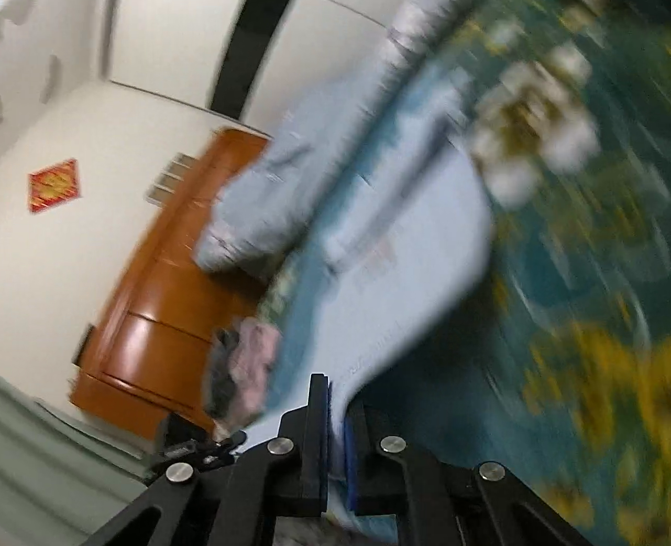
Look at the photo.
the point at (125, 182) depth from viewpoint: 147 centimetres
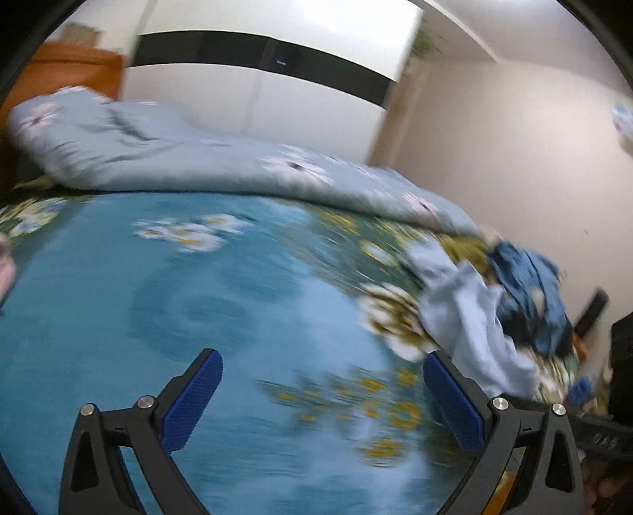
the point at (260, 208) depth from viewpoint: 53 centimetres
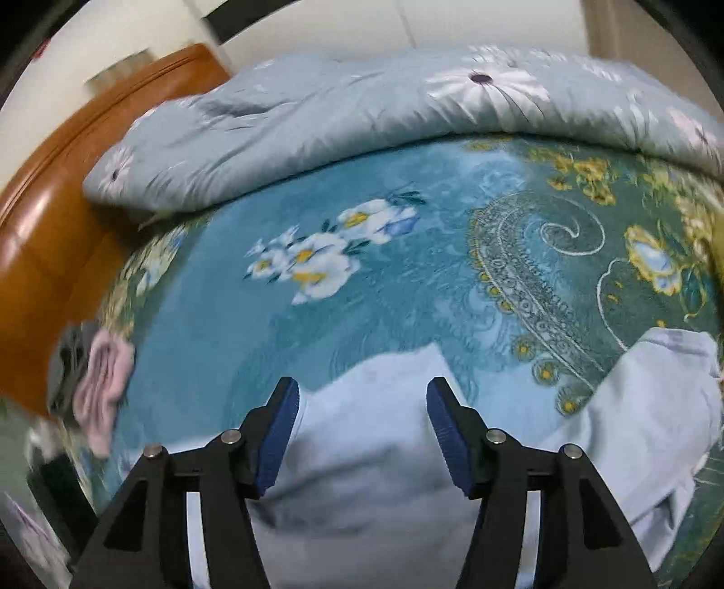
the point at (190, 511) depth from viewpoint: 18 centimetres
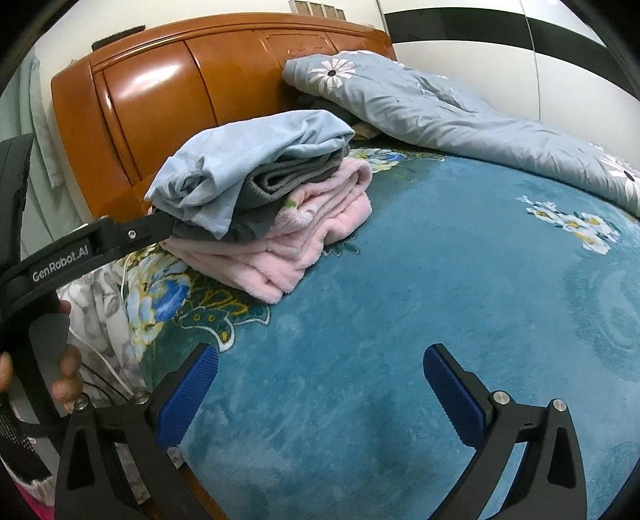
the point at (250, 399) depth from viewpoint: 15 centimetres
